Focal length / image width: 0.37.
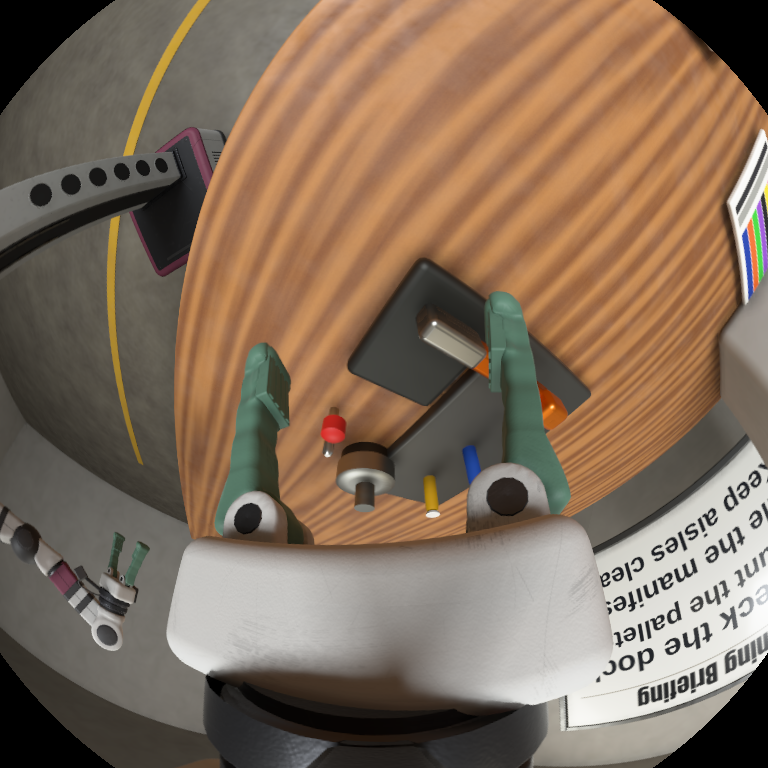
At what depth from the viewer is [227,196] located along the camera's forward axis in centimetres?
23.5

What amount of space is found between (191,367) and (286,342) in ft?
0.624

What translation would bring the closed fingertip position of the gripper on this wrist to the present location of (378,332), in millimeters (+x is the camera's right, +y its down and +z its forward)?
(-4, -39, 194)

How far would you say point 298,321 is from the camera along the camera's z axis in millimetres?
349

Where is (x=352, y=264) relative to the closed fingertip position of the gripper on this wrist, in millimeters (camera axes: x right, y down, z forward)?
(-33, -114, 167)

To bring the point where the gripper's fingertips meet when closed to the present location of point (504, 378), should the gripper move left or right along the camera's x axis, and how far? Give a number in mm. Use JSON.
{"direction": "right", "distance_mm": 42}

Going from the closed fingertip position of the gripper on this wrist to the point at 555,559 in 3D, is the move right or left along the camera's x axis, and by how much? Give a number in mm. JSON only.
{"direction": "right", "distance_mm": 28}

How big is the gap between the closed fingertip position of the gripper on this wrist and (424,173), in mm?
222

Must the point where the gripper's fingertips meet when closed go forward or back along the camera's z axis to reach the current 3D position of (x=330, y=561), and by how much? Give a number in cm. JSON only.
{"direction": "back", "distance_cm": 9.3}

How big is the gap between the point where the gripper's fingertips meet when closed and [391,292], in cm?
21.0

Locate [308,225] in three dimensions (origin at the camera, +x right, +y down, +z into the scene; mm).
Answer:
(-83, -173, 268)

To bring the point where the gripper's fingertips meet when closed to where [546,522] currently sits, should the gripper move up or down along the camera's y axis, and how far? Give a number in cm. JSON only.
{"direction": "down", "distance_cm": 4.5}

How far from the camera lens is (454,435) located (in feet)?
1.547

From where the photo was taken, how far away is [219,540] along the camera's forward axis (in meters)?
0.049

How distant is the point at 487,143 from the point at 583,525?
3.483 metres

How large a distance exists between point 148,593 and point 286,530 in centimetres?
490.1

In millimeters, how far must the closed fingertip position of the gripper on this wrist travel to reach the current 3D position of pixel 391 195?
209

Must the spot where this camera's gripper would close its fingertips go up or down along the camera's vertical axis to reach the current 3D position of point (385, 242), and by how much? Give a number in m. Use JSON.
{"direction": "up", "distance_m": 0.134}

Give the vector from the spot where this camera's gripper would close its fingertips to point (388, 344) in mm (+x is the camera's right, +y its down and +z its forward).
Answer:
(8, -26, 204)

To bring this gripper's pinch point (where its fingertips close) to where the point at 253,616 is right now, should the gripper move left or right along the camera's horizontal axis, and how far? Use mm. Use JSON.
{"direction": "left", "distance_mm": 20}
